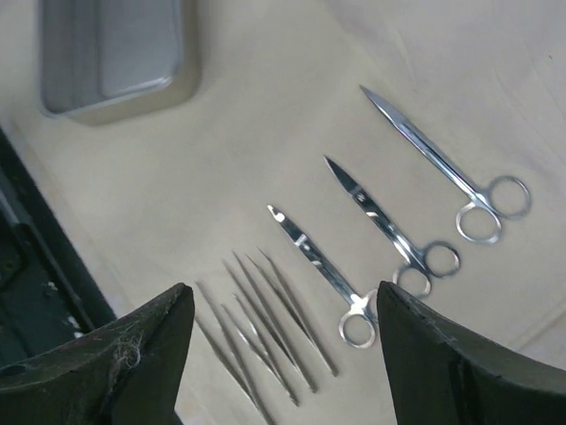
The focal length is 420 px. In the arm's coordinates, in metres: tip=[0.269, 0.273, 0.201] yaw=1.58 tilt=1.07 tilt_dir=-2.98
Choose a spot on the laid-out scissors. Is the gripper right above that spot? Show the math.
Laid-out scissors: at (359, 302)
Spot straight below the gripper: (353, 301)
Gap right in the image ≈ 0.005 m
Gap up in the image ≈ -0.001 m
Image right, in the arm's axes = (cos(yaw), sin(yaw)) = (cos(1.58), sin(1.58)) = (-0.009, 1.000)
Image up, in the arm's axes = (-sin(yaw), cos(yaw)) = (-1.000, -0.009)
Move = gap right × image right + gap up × image up = 0.005 × (-0.009, 1.000) + (-0.001) × (-1.000, -0.009) = (0.001, 0.005) m
Target = tip + move = (0.269, 0.273) + (0.001, 0.005) = (0.270, 0.278) m
Length of the move = √(0.001² + 0.005²) = 0.005 m
Lined up (within 0.02 m)? 0.005 < 0.02, so yes
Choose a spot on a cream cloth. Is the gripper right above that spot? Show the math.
Cream cloth: at (549, 88)
Spot straight below the gripper: (353, 301)
Gap right in the image ≈ 0.147 m
Gap up in the image ≈ 0.152 m
Image right, in the arm's axes = (cos(yaw), sin(yaw)) = (cos(1.58), sin(1.58)) = (-0.009, 1.000)
Image up, in the arm's axes = (-sin(yaw), cos(yaw)) = (-1.000, -0.009)
Move = gap right × image right + gap up × image up = 0.147 × (-0.009, 1.000) + 0.152 × (-1.000, -0.009) = (-0.153, 0.146) m
Target = tip + move = (0.269, 0.273) + (-0.153, 0.146) = (0.116, 0.419) m
Length of the move = √((-0.153)² + 0.146²) = 0.211 m
Lined up (within 0.02 m)? 0.211 ≥ 0.02, so no
